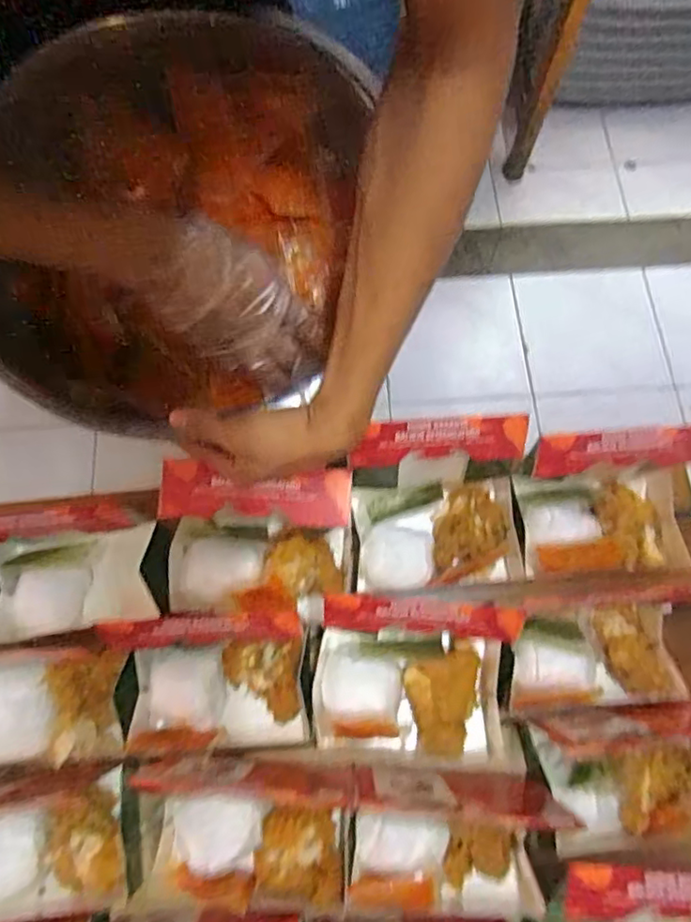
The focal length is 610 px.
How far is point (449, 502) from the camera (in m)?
0.557
